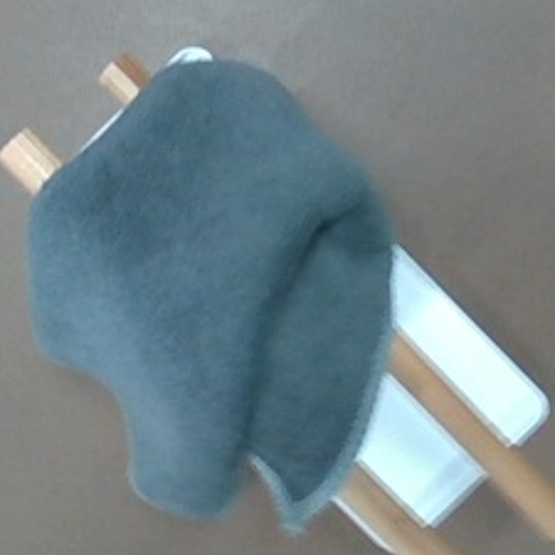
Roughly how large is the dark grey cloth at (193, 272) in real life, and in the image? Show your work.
Real size ≈ 13.1 cm
Edges: (78, 157), (362, 441)
Size in the image = √((362 - 78)² + (441 - 157)²) = 402 px
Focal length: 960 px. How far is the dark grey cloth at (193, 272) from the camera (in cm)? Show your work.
Distance = focal length × real size / size in the image = 960 × 13.1 / 402 = 31.3 cm
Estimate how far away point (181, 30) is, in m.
0.436
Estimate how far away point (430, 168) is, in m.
0.445
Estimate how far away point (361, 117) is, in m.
0.442
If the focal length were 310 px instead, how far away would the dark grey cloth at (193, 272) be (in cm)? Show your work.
Distance = focal length × real size / size in the image = 310 × 13.1 / 402 = 10.1 cm
